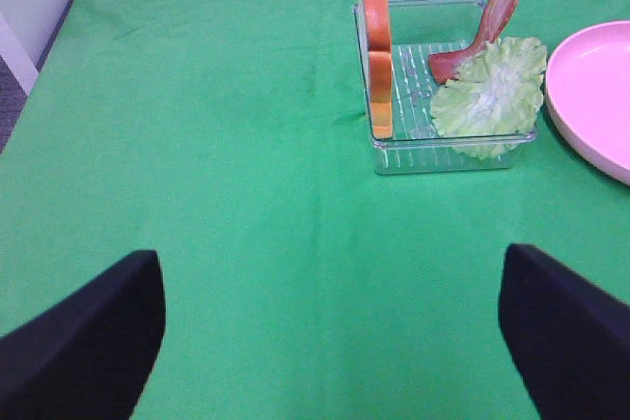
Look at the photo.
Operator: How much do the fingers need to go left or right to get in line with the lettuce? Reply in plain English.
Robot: 15.1 cm right, approximately.
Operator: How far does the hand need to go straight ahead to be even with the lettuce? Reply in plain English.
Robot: About 33.9 cm along the axis.
